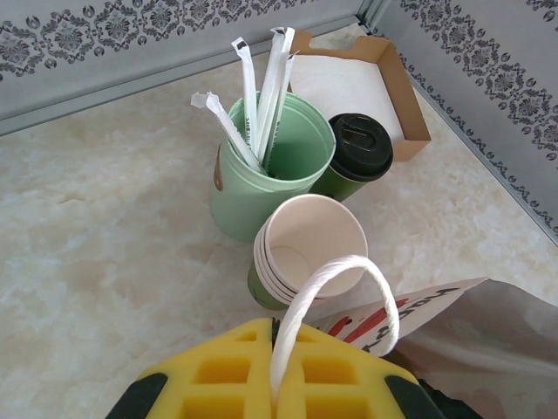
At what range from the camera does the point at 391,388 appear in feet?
0.196

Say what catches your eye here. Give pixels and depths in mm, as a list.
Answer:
- takeout coffee [360,148]: 379 mm
- cardboard tray [397,83]: 575 mm

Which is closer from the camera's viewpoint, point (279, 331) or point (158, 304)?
point (279, 331)

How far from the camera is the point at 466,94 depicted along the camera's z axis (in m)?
0.651

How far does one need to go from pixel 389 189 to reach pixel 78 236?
42.5cm

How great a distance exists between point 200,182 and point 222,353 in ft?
1.292

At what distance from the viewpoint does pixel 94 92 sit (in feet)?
1.548

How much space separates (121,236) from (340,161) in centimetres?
26.4

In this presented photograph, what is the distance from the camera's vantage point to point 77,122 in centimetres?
44.1

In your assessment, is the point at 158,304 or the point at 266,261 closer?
the point at 266,261

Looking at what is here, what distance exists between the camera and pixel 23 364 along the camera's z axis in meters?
0.326

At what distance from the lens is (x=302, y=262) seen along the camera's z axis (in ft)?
1.257

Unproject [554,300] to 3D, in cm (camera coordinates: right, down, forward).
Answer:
(42.6, 13.3, 51.3)

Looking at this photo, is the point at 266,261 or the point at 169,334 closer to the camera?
the point at 266,261

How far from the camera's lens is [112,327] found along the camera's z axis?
0.357 m

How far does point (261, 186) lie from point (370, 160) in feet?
0.458

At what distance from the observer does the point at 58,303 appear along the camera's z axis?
0.354 m

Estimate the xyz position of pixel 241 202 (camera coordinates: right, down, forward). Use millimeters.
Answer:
(-31, -9, 345)
